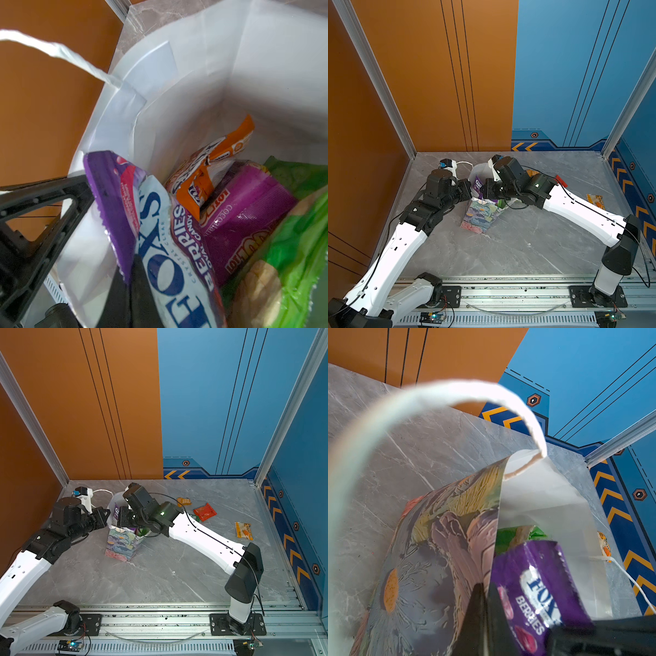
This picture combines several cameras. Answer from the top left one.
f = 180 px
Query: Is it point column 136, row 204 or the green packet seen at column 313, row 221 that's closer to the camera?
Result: Point column 136, row 204.
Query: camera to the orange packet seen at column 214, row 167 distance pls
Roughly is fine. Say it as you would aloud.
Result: Twenty-two centimetres.
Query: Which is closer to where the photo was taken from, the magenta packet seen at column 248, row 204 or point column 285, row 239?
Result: Point column 285, row 239.
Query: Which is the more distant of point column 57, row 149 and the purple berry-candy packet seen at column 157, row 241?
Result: Point column 57, row 149.
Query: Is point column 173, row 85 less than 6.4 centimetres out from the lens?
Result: No.
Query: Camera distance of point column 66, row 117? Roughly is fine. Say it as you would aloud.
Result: Fifty-one centimetres.
